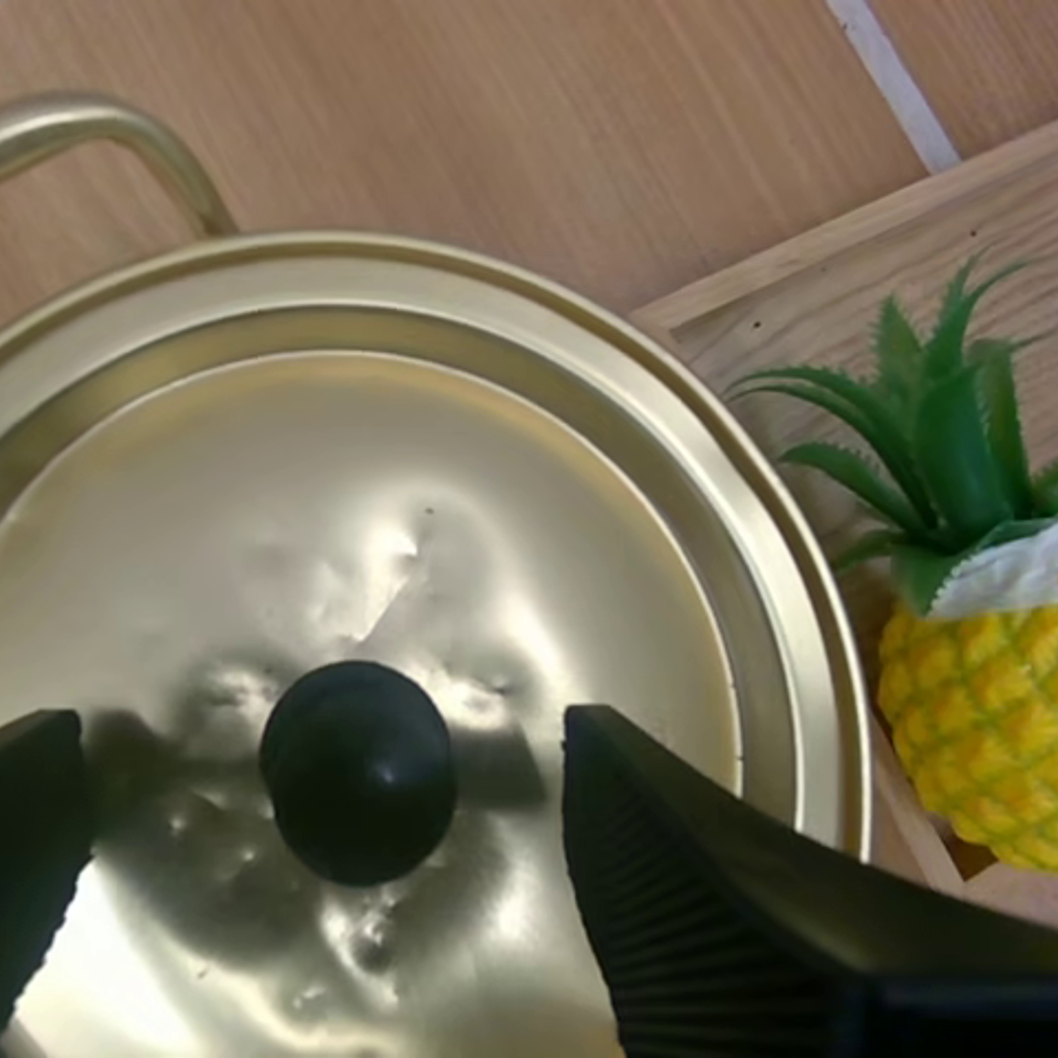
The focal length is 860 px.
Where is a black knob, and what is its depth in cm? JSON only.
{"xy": [358, 750], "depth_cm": 11.7}
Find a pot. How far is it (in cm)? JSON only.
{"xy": [254, 461], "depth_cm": 13.8}
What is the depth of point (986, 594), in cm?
16.9
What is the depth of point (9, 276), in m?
0.21
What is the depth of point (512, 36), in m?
0.24
